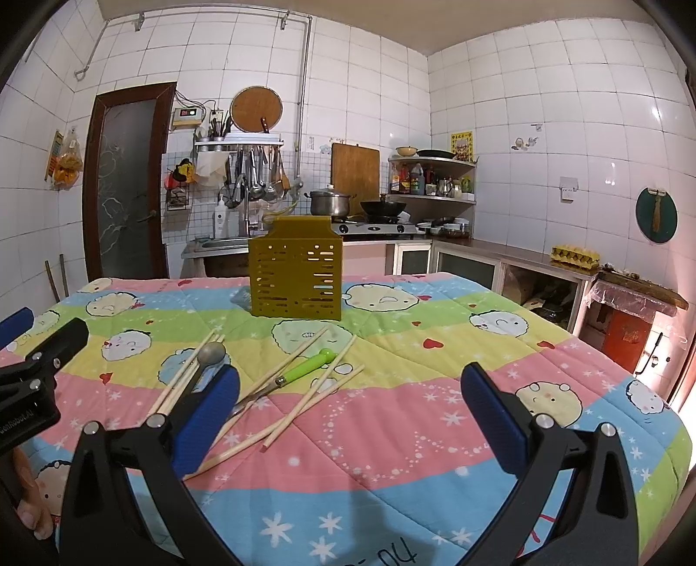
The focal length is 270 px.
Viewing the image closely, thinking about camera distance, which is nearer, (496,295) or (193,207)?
(496,295)

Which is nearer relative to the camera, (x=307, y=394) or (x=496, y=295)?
(x=307, y=394)

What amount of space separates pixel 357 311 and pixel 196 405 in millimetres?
397

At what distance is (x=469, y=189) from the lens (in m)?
1.977

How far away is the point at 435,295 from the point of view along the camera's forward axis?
521 mm

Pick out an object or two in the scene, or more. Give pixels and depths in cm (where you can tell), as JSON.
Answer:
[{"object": "counter", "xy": [544, 257]}, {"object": "green-handled knife", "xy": [305, 368], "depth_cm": 28.2}]

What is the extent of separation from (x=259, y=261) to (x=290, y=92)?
1804mm

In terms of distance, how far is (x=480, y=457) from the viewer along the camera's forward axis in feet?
0.519

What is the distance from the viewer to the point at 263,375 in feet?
0.882

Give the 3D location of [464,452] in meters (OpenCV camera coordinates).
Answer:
(0.091, 0.131, 0.168)

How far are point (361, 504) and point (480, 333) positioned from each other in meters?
0.301

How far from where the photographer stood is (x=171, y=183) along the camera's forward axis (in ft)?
4.240

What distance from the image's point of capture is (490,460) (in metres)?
0.154

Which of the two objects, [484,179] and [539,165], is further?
[484,179]

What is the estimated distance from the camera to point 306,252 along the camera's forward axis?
40.9cm

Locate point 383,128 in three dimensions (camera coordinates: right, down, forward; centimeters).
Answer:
(29.3, -134.9, 201.0)

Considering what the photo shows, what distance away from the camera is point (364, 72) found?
1.769 metres

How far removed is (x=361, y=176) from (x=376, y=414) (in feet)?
6.659
